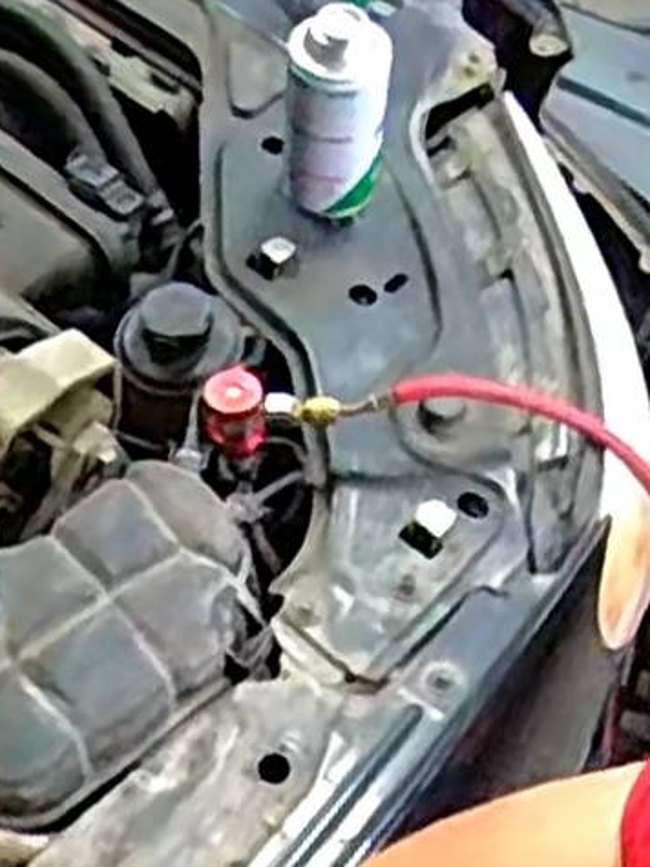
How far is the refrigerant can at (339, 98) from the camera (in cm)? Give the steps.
Endpoints: (341, 2), (334, 220)
True size: about 14.2 cm
Size in the image = sqrt((341 - 334)^2 + (220 - 2)^2) = 218 px
Focal length: about 1410 px
Depth = focal length * true size / size in the image = 1410 * 14.2 / 218 = 91.8 cm
